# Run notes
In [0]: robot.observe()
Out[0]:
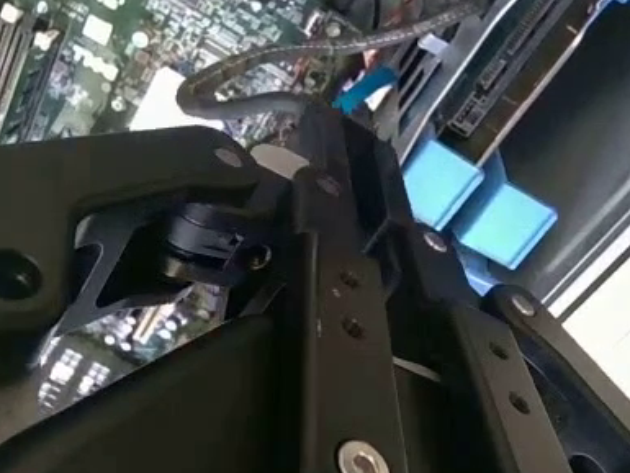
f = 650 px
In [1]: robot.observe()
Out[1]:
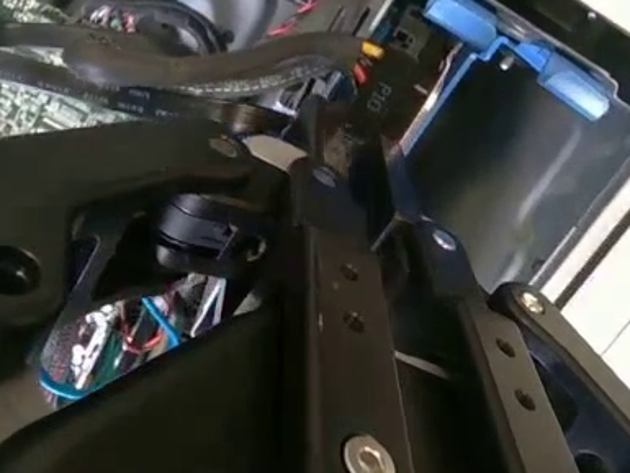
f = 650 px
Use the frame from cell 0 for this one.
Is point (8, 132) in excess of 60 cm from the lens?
No

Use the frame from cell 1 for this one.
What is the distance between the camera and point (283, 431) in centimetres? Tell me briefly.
Looks like 7.3 cm.

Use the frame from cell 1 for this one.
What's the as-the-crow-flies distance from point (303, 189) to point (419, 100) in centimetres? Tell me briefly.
Just about 5.4 cm.

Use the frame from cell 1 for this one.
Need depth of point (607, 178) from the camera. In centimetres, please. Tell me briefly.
Somewhere near 15.5 cm.

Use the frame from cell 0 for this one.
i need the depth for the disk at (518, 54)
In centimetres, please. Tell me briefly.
Roughly 18.9 cm.

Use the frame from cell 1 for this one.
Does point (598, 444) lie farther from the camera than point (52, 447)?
Yes

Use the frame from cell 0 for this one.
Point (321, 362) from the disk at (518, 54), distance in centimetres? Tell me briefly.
14.4 cm

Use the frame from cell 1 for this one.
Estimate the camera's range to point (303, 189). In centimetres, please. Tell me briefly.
About 11.3 cm.

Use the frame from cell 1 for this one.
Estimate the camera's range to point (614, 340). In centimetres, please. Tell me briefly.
It's about 35.9 cm away.

